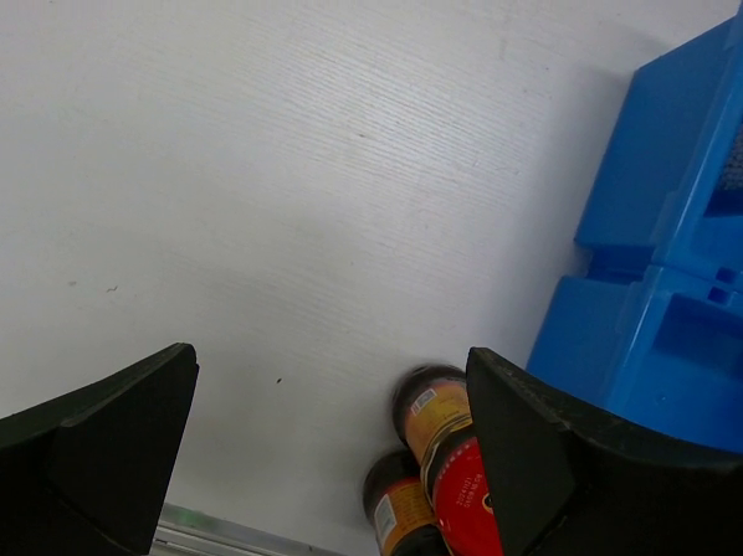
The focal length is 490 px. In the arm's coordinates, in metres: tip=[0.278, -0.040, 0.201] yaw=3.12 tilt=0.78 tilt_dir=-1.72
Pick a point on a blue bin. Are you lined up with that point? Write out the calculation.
Blue bin: at (671, 199)
Where the gripper would land if lowered straight down: (307, 295)
Gap right in the picture ≈ 0.185 m
Gap up in the picture ≈ 0.059 m
Picture right, in the arm's axes = (cos(yaw), sin(yaw)) = (cos(3.12), sin(3.12)) = (-1.000, 0.022)
Picture up, in the arm's axes = (-sin(yaw), cos(yaw)) = (-0.022, -1.000)
Move = gap right × picture right + gap up × picture up = 0.185 × (-1.000, 0.022) + 0.059 × (-0.022, -1.000) = (-0.186, -0.055) m
New position = tip + move = (0.278, -0.040) + (-0.186, -0.055) = (0.092, -0.095) m
Distance to move = √((-0.186)² + (-0.055)²) = 0.194 m
Lined up (within 0.02 m)? 0.194 ≥ 0.02, so no
